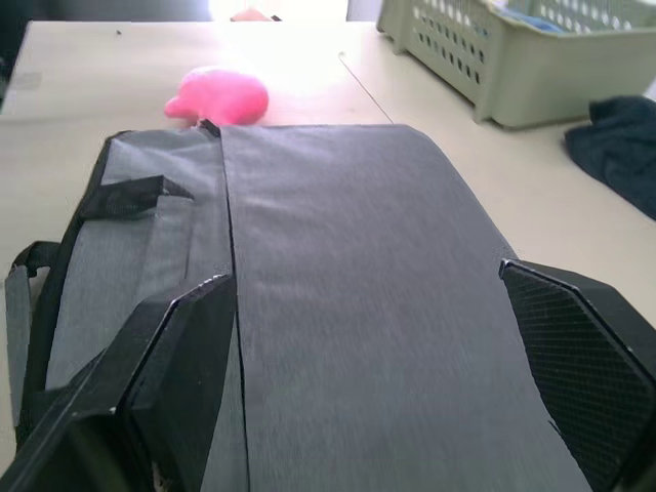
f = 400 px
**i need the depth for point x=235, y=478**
Depth: 15.7 cm.

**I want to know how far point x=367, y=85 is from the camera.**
Looks like 51.8 cm.

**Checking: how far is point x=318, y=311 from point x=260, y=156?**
I get 15.5 cm.

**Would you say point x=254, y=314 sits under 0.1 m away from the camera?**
Nope

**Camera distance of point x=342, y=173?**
Estimated at 31.2 cm.

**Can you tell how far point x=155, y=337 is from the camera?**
That's 6.5 cm.

